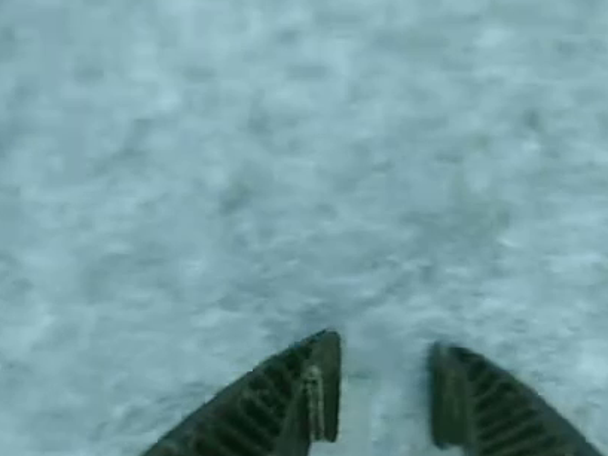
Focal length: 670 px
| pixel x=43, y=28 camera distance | 10.9 cm. |
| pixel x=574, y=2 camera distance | 9.7 cm. |
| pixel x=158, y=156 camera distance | 11.1 cm. |
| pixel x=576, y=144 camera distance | 10.1 cm. |
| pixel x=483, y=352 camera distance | 11.3 cm. |
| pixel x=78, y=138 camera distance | 11.2 cm. |
